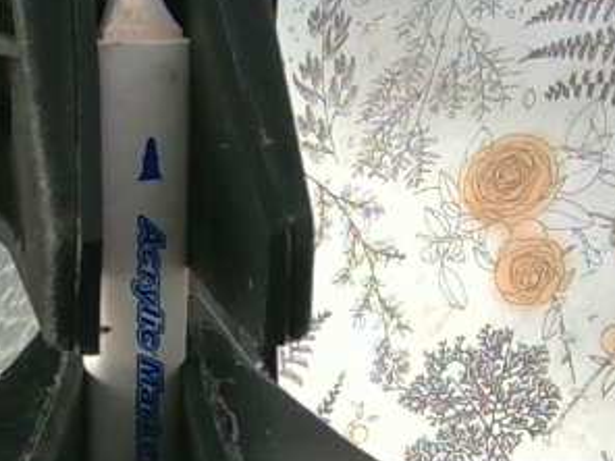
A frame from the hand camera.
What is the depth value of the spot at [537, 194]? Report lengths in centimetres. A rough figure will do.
About 37 cm.
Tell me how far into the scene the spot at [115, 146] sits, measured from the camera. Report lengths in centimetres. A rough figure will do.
Roughly 10 cm from the viewpoint.
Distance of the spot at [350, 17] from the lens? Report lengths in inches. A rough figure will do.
About 18 in.
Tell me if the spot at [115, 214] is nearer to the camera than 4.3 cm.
No
